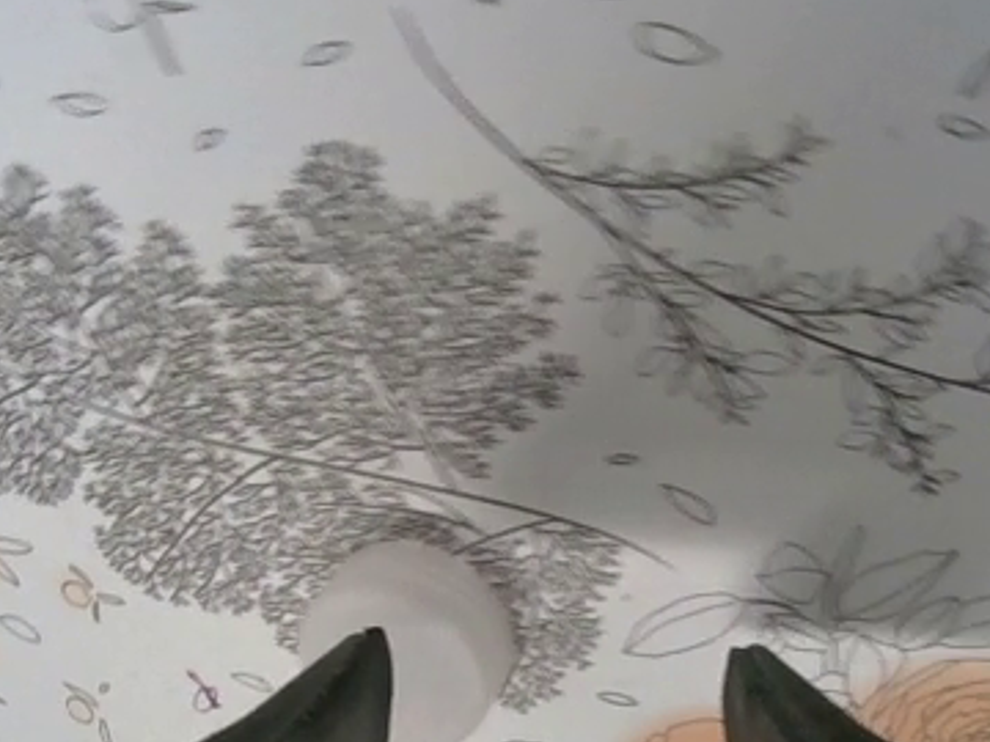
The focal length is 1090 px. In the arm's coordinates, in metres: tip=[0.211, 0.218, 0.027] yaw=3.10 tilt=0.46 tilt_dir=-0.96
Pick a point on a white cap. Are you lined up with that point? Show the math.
White cap: pixel (413, 625)
Going straight down, the gripper lands at: (590, 598)
Offset right in the image: about -0.028 m
Offset up in the image: about -0.007 m
Image right, in the arm's axes = (cos(yaw), sin(yaw)) = (cos(3.10), sin(3.10)) = (-0.999, 0.042)
Image up, in the arm's axes = (-sin(yaw), cos(yaw)) = (-0.042, -0.999)
Move = offset right * image right + offset up * image up = -0.028 * (-0.999, 0.042) + (-0.007) * (-0.042, -0.999) = (0.028, 0.006) m
Target = tip + move = (0.211, 0.218) + (0.028, 0.006) = (0.239, 0.224) m
Distance to move = sqrt(0.028^2 + 0.006^2) = 0.029 m
Lined up (within 0.02 m)? 0.029 >= 0.02, so no
